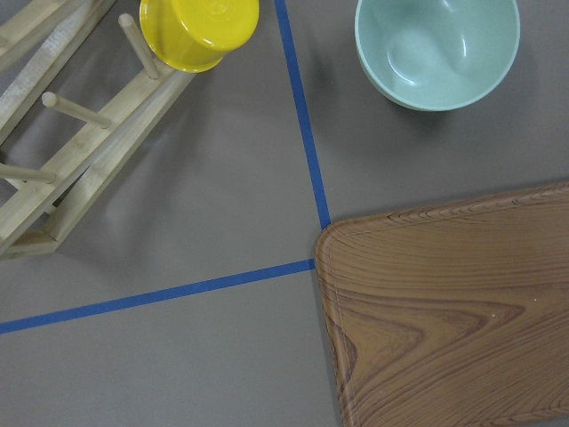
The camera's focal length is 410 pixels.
Find the depth of the wooden rack at pixel (71, 152). Looking through the camera, the wooden rack at pixel (71, 152) is about 31.5 cm away.
I want to know how far pixel (228, 327) is from the camera. In this image, the depth of pixel (228, 327) is roughly 39.3 cm.
How much farther than the yellow cup at pixel (198, 32) is pixel (415, 328) from the camera? Compared with the yellow cup at pixel (198, 32), pixel (415, 328) is farther from the lens by 9.9 cm.
Looking at this photo, what's the depth of pixel (517, 23)? The distance between the camera and pixel (517, 23) comes out to 33.6 cm.
Can you tell me whether pixel (404, 140) or pixel (114, 117) is closer to the camera? From the camera's viewpoint, the closer of pixel (404, 140) and pixel (114, 117) is pixel (114, 117).
Where along the depth axis is pixel (330, 343), counting from the camera? The photo places pixel (330, 343) at a depth of 39.1 cm.
